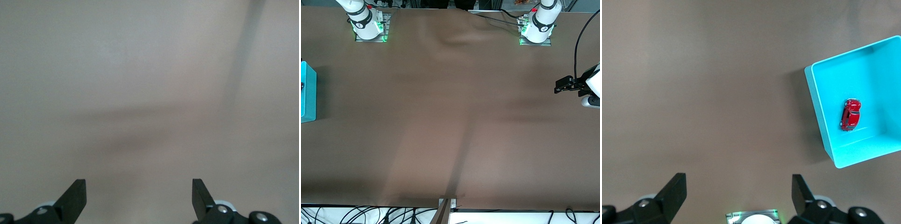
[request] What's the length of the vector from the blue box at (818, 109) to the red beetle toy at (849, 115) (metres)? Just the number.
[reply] 0.112
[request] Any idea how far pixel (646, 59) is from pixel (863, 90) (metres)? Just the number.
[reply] 0.674
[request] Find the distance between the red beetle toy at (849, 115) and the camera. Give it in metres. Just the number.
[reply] 0.555
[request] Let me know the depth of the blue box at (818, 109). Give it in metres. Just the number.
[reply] 0.530
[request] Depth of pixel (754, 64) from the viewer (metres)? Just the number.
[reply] 0.551
